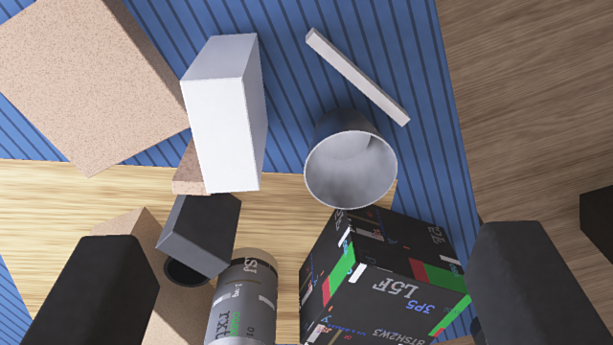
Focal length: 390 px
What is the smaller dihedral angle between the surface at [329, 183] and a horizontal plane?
Approx. 81°
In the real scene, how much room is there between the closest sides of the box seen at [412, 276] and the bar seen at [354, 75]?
Approx. 3.7in
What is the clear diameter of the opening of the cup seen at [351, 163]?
Approx. 2.8in
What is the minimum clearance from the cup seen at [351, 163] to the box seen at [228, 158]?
Approx. 1.2in
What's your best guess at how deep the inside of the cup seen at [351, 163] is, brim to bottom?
Approx. 2.4in
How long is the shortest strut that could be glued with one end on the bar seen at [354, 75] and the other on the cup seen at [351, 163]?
Approx. 0.6in
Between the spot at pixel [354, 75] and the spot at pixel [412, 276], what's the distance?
Approx. 6.9in
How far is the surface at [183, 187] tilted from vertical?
Approx. 88°
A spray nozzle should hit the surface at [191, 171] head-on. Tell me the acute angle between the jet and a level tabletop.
Approx. 0°
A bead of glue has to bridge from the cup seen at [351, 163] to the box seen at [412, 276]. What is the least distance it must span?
Approx. 1.3in
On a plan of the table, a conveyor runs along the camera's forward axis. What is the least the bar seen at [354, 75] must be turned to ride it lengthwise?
Approx. 47°
